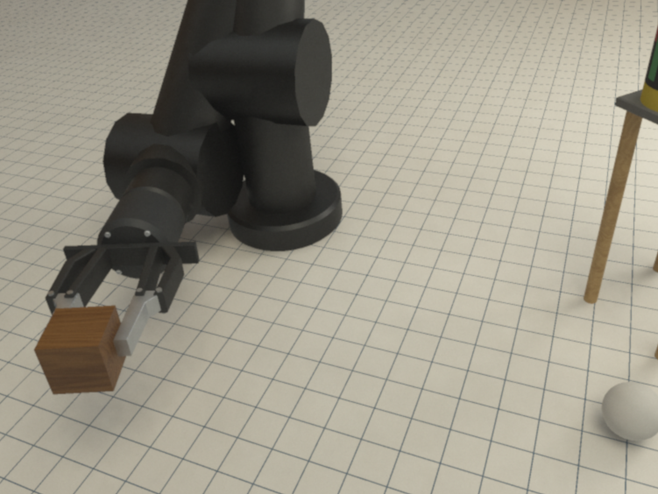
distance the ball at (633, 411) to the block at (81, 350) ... 0.388 m.
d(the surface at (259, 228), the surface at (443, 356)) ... 0.251 m.
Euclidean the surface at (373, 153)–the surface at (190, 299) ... 0.354 m.
